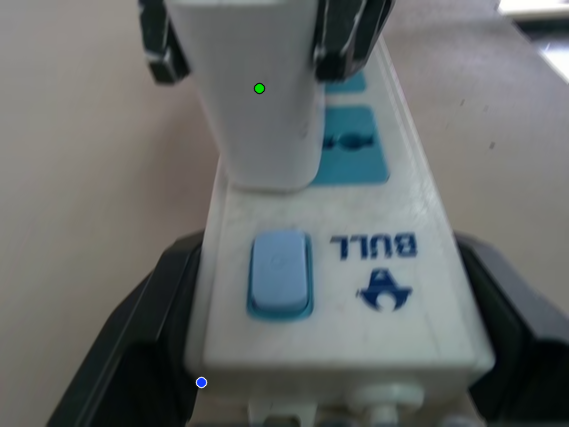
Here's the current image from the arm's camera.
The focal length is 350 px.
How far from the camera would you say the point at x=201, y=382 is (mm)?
68
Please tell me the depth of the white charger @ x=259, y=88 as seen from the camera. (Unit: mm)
59
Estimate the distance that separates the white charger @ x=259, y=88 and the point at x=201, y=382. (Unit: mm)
56
